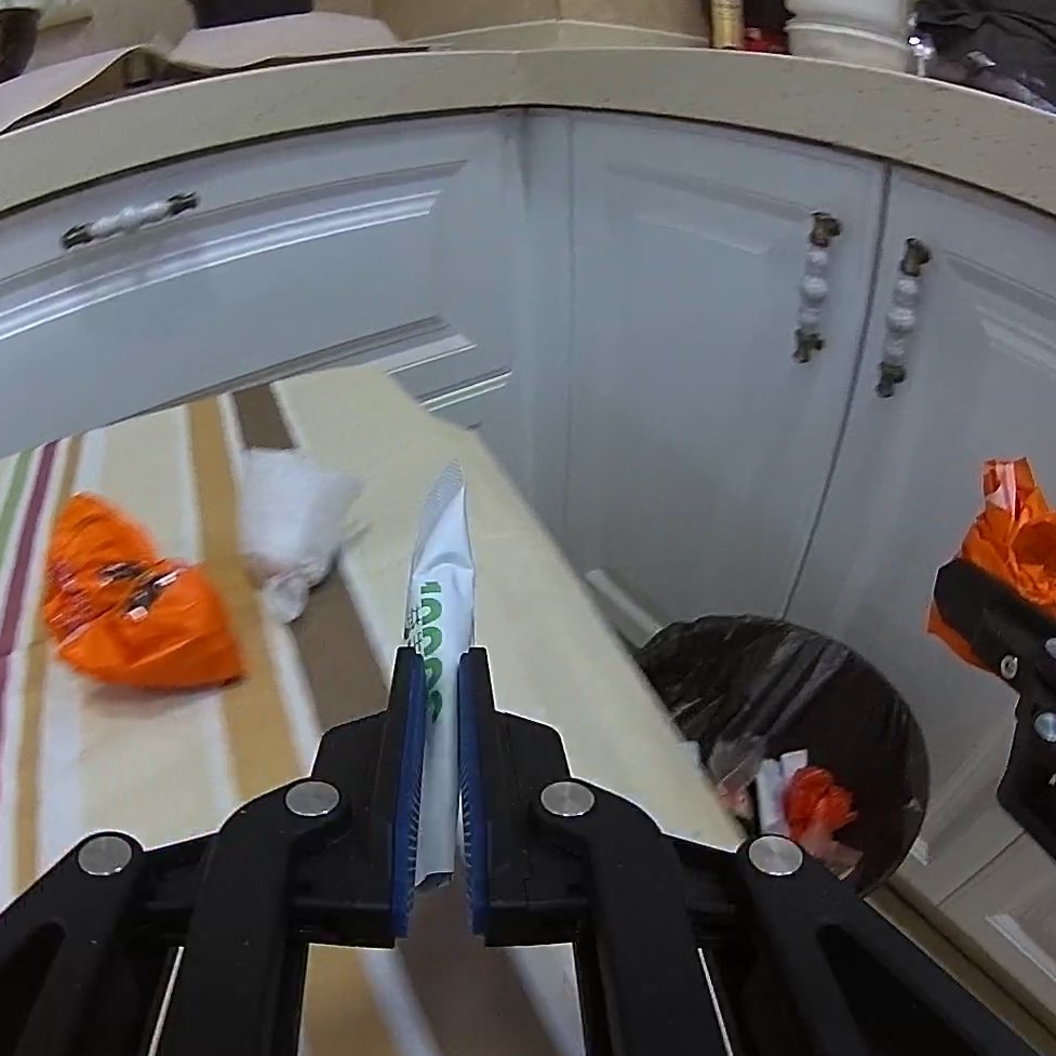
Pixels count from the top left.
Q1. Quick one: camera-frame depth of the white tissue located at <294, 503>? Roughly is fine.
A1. 0.26 meters from the camera.

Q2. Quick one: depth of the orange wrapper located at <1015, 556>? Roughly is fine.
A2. 0.12 meters from the camera.

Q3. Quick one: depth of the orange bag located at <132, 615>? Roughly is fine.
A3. 0.22 meters from the camera.

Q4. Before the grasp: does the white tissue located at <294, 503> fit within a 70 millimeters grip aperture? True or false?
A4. true

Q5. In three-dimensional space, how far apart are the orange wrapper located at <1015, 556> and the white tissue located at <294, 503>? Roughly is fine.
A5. Estimated: 0.25 meters.

